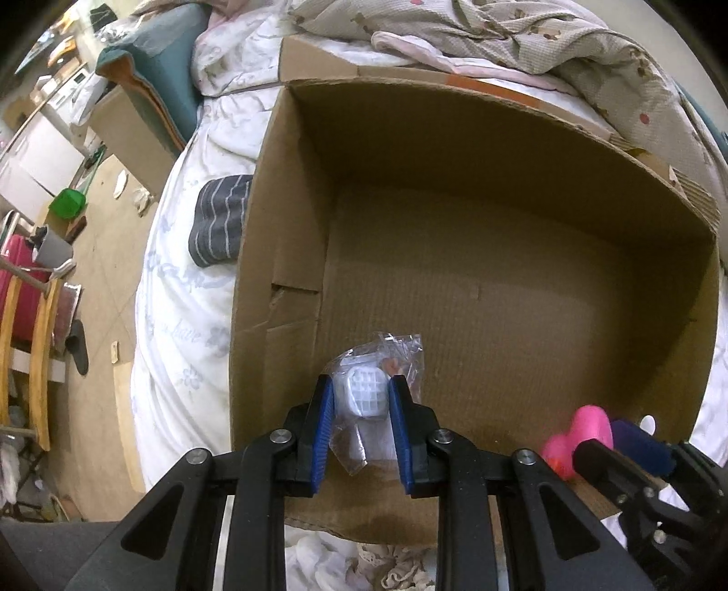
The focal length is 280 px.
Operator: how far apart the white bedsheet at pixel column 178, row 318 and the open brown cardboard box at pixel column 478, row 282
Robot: 9.7 inches
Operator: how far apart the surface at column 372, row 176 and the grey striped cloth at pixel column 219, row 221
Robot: 5.6 inches
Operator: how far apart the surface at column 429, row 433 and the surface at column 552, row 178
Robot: 5.6 inches
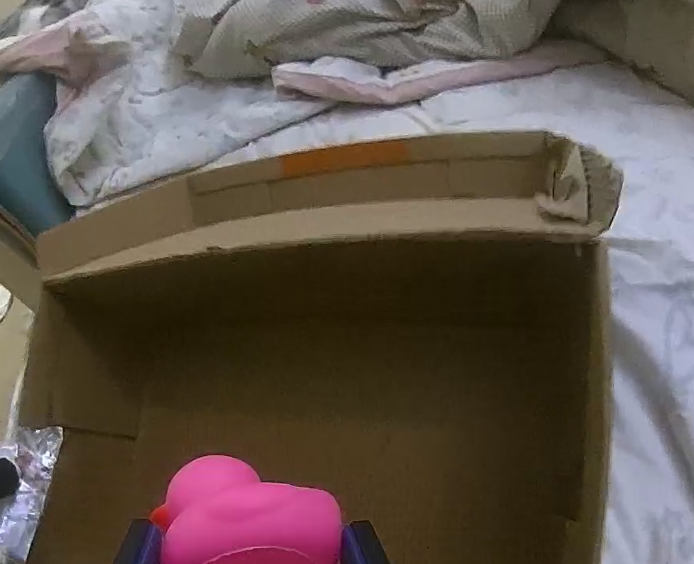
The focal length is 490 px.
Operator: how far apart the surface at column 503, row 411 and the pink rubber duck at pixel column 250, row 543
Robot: 7.2 inches
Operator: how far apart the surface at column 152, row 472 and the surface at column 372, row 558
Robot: 9.9 inches
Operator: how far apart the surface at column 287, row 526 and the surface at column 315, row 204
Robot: 11.8 inches
